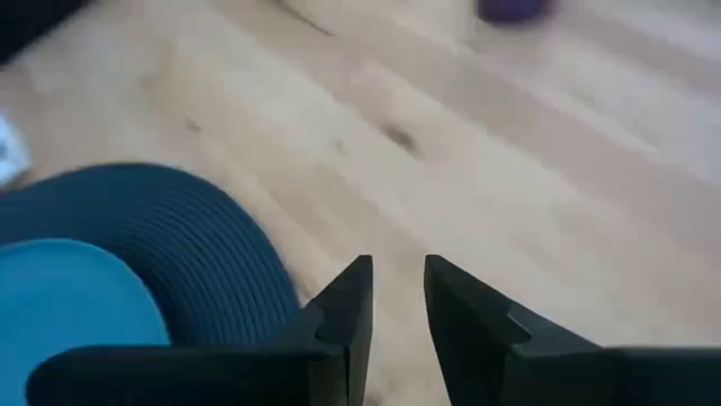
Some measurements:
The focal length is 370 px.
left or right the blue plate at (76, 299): Left
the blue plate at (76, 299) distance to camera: 9.5 in
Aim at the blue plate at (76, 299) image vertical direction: Down
